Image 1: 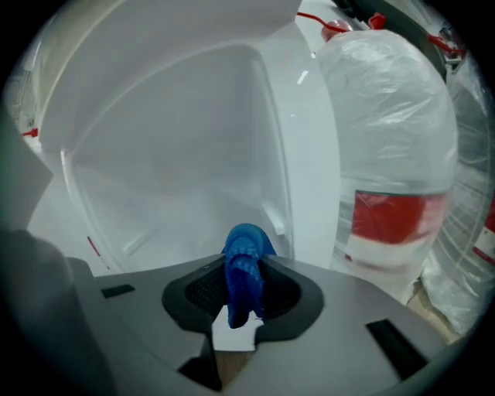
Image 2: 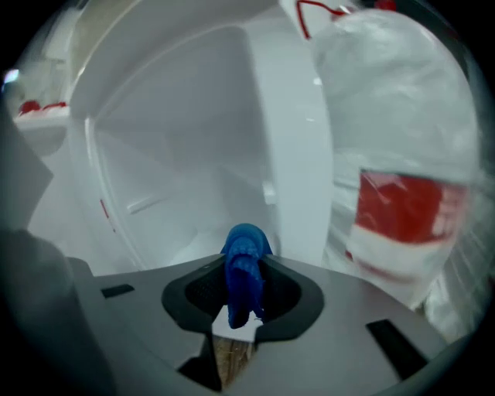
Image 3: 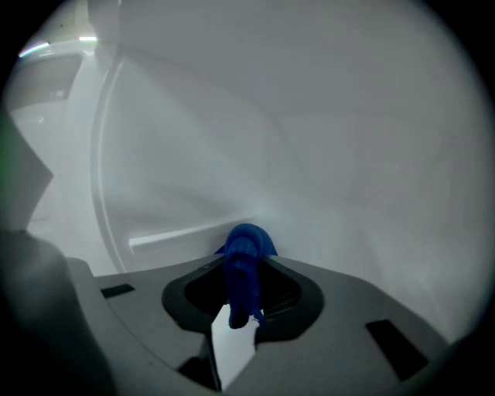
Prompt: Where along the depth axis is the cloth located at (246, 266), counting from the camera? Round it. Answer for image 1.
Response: Maybe 8 cm.

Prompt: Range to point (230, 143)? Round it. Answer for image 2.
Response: That's 22 cm.

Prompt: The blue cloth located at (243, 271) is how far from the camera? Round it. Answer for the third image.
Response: 8 cm, roughly.

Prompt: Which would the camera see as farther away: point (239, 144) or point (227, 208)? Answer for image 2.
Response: Point (227, 208).

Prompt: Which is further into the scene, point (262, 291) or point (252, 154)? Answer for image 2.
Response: Point (252, 154) is the more distant one.

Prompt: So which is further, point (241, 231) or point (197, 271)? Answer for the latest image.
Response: Point (241, 231) lies farther out.

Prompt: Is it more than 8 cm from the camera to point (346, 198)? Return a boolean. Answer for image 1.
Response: True

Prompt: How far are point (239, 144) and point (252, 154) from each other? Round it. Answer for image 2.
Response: Roughly 3 cm in a straight line.

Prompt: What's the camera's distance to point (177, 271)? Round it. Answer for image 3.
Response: Roughly 6 cm from the viewpoint.

